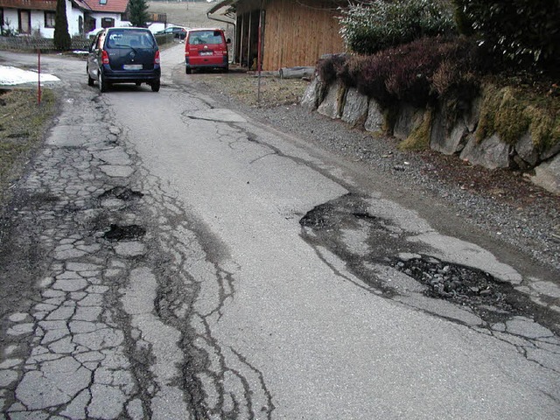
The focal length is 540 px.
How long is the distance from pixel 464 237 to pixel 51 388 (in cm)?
451

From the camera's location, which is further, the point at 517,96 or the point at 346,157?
the point at 346,157

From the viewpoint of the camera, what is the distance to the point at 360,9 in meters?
13.2

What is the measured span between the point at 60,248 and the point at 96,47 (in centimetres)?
1353

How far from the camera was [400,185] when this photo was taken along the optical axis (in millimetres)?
8023

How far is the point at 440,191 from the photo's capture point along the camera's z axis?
7.76 m

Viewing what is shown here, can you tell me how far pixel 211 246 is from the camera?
5602 millimetres

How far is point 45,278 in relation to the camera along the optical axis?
4.76m

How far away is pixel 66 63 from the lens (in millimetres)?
29344

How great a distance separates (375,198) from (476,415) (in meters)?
4.33

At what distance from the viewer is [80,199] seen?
268 inches

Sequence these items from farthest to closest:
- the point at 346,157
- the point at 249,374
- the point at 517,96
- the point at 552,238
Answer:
the point at 346,157 → the point at 517,96 → the point at 552,238 → the point at 249,374

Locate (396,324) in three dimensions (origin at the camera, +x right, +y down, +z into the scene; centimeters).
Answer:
(91, 89, 423)

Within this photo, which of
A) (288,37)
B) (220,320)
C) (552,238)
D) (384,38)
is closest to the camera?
(220,320)

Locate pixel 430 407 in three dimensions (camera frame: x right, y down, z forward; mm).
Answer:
(912, 1192, 3289)

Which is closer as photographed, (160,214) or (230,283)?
(230,283)

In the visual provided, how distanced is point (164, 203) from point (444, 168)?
4.48m

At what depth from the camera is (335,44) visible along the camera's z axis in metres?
20.8

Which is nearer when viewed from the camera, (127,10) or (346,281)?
(346,281)

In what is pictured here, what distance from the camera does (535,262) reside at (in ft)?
18.2

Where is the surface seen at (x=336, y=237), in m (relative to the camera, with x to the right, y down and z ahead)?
(0.62, 0.30, 5.99)

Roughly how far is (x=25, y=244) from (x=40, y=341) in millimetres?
1946

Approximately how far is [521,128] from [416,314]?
4532mm
